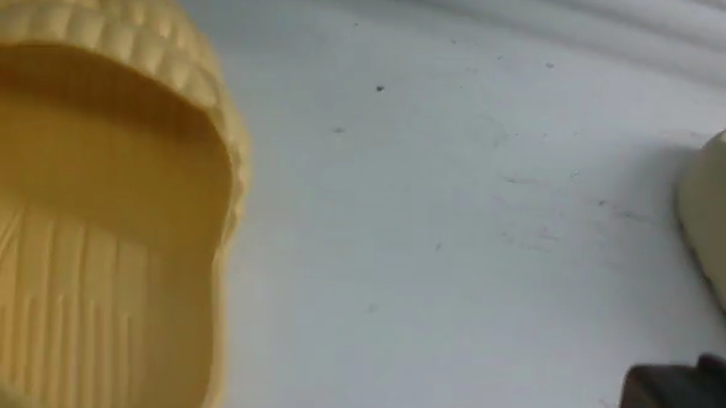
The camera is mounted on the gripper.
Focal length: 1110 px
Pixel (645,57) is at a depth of 63.1 centimeters.
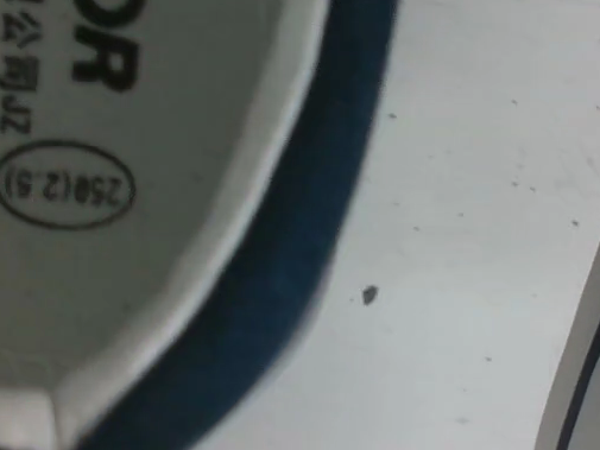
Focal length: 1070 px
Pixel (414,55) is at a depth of 23.6 centimeters.
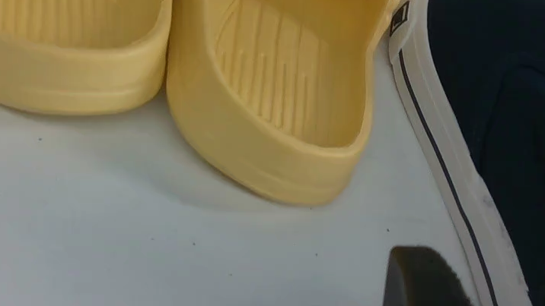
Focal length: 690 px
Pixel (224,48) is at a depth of 27.3 centimeters.
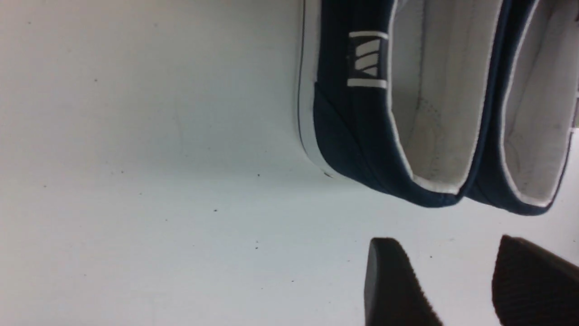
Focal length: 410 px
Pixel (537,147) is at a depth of 22.1 centimeters.
